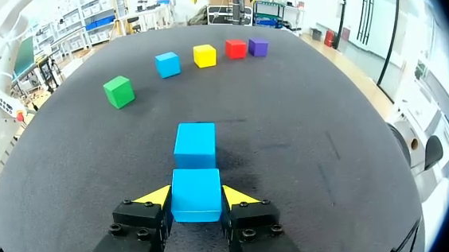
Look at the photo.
Suppose I rotate this shot 90° clockwise to make it portrait. Will the green cube at x=119, y=89 sit higher or lower in the frame than the purple cube at x=258, y=45?
Answer: Higher
To touch the small solid blue cube at x=168, y=61 and then the purple cube at x=258, y=45, should the gripper travel to the left or right?
Answer: Right
Pick the item nearer the photo's right edge: the green cube at x=119, y=89 or the yellow cube at x=205, y=53?
Answer: The yellow cube
